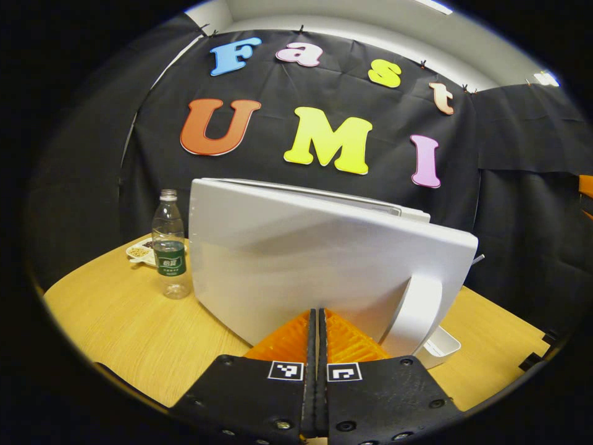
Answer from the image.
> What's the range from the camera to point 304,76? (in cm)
66.4 cm.
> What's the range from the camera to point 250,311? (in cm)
20.2 cm.
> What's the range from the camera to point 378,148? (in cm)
73.7 cm.
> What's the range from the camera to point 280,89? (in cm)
66.6 cm.
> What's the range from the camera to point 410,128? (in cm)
72.2 cm.
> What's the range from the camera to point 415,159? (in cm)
73.4 cm.
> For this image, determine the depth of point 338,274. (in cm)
13.7 cm.
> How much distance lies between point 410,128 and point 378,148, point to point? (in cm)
23.1 cm.
